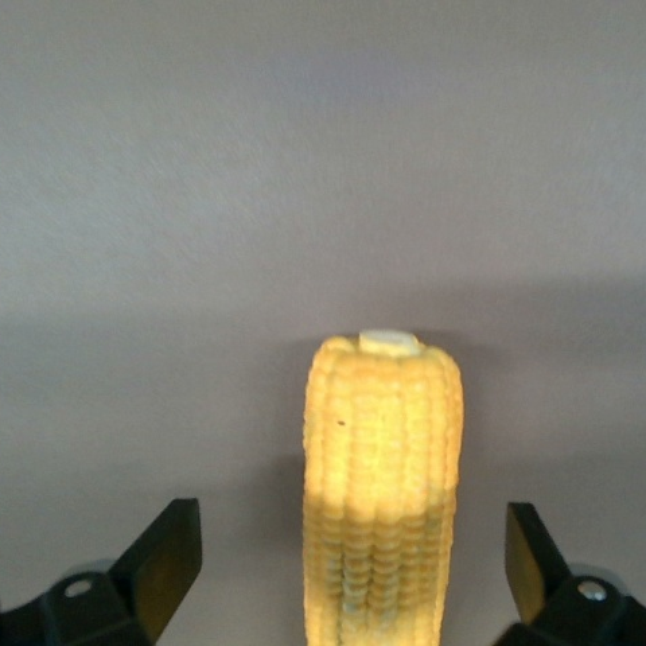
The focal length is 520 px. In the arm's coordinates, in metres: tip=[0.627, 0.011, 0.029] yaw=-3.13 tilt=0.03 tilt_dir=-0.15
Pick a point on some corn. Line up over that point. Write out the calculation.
Corn: pixel (384, 397)
Where the gripper would land: (358, 514)
Offset right in the picture ≈ 0.009 m
Offset up in the picture ≈ 0.041 m
Picture right, in the arm's axes = (cos(yaw), sin(yaw)) = (cos(-3.13), sin(-3.13)) = (-1.000, -0.012)
Picture up, in the arm's axes = (-sin(yaw), cos(yaw)) = (0.012, -1.000)
Move = offset right × picture right + offset up × picture up = 0.009 × (-1.000, -0.012) + 0.041 × (0.012, -1.000) = (-0.009, -0.041) m
Goal = tip + move = (0.627, 0.011) + (-0.009, -0.041) = (0.618, -0.030) m
Distance to move = √((-0.009)² + (-0.041)²) = 0.042 m
Already lined up (within 0.02 m)? 0.042 ≥ 0.02, so no
